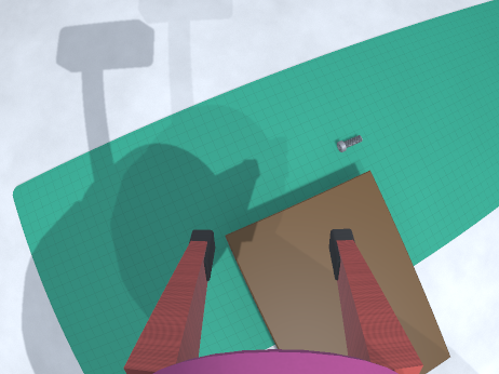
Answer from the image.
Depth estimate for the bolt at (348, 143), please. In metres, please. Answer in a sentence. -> The distance from the camera to the bolt at (348, 143) is 0.315 m.
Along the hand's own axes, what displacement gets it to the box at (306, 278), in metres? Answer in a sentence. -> The fingertips will meet the box at (306, 278) after a gripper-frame move of 0.024 m right, 0.088 m down and 0.064 m forward.
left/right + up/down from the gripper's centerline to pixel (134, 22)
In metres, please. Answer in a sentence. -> The alignment correction needed for pixel (134, 22) in the gripper's frame is 0.125 m left and 0.074 m up.
